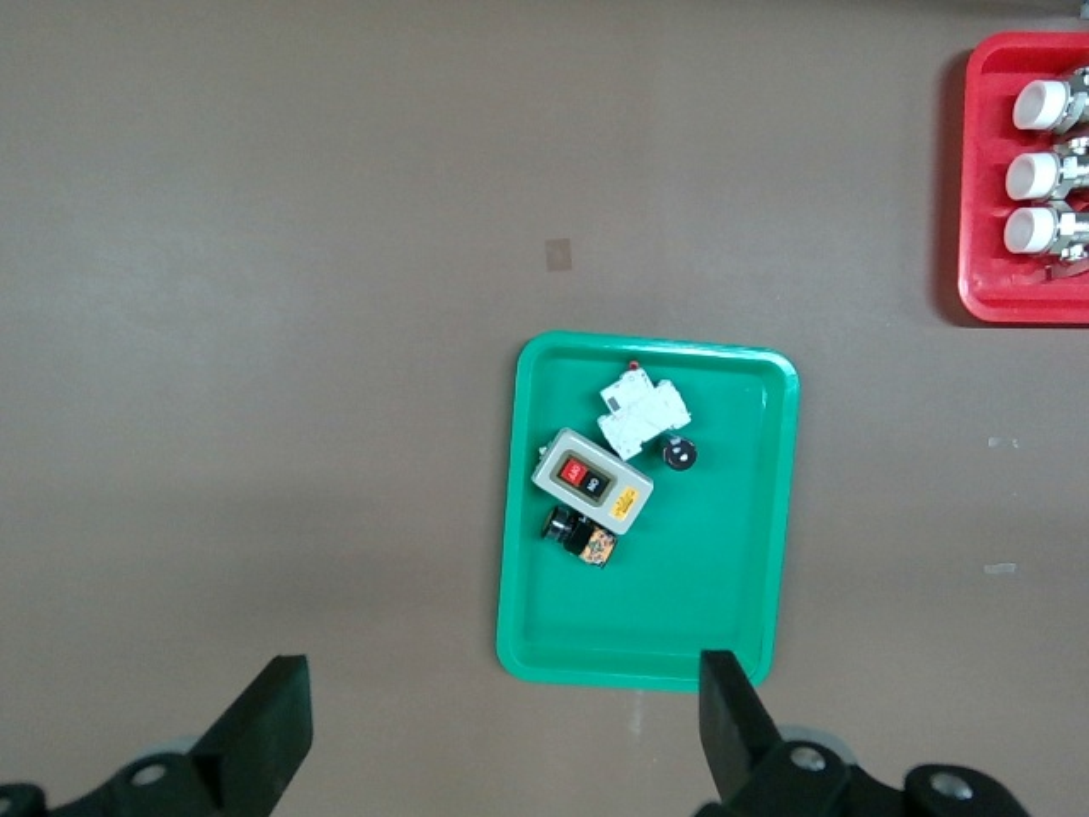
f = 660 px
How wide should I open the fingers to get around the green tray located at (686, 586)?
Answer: 10.2 in.
